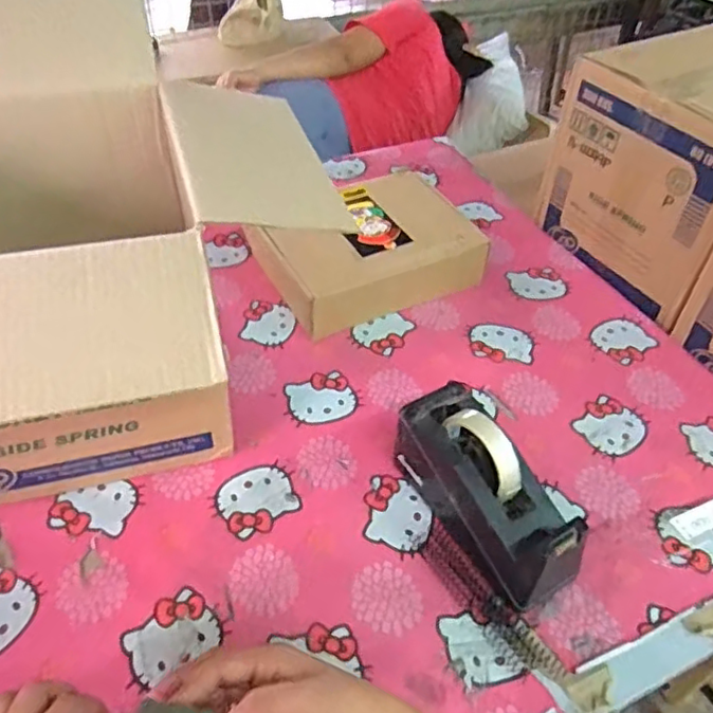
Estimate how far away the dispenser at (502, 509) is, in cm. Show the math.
Edges: (414, 399), (564, 587)
Physical span ≈ 23.0 cm
Span in the image = √((564 - 414)² + (587 - 399)²) = 241 px
Focal length ≈ 660 px
Distance = focal length · physical span / span in the image = 660 · 23.0 / 241 = 63.0 cm
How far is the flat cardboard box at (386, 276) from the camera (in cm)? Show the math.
Edges: (275, 289), (472, 222)
Physical span ≈ 29.1 cm
Span in the image = √((472 - 275)² + (289 - 222)²) = 208 px
Distance = focal length · physical span / span in the image = 660 · 29.1 / 208 = 92.3 cm
